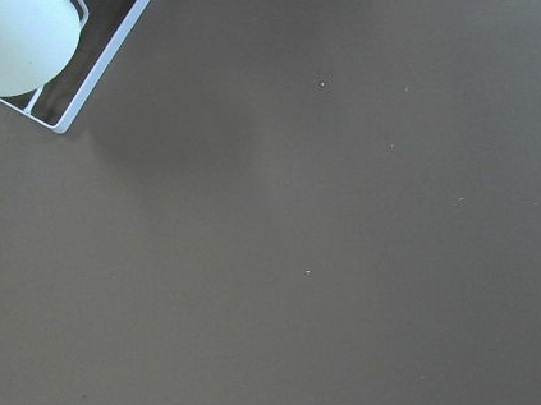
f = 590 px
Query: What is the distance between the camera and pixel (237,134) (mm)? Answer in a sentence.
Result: The distance from the camera to pixel (237,134) is 424mm.
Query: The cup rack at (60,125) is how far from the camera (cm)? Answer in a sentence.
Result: The camera sees the cup rack at (60,125) at a depth of 42.5cm.
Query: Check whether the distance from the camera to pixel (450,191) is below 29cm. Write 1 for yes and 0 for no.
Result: 0
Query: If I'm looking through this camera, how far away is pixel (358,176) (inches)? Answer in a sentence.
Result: In camera coordinates, pixel (358,176) has a depth of 16.3in.
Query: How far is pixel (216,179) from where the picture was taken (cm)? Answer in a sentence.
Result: The z-distance from the camera to pixel (216,179) is 41.9cm.
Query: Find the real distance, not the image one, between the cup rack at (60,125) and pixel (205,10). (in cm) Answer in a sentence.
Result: The estimated distance from pixel (205,10) to the cup rack at (60,125) is 13.3cm.
